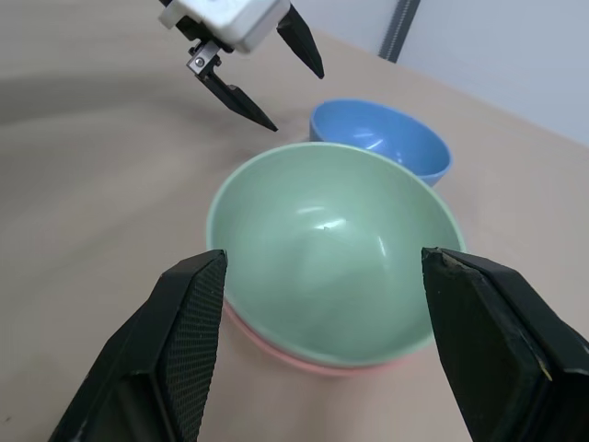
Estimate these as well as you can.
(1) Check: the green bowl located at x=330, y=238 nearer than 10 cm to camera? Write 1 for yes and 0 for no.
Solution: 0
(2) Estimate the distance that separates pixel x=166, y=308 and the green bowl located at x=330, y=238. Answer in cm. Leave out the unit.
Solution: 18.8
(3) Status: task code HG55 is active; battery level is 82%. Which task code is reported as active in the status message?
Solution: HG55
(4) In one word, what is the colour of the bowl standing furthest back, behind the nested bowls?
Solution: Blue
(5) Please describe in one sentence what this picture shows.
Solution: A pale green bowl nested in a pink bowl sits on a beige surface between two black gripper fingers, with a blue bowl behind it and another robotic gripper with a white body and black fingers at the top.
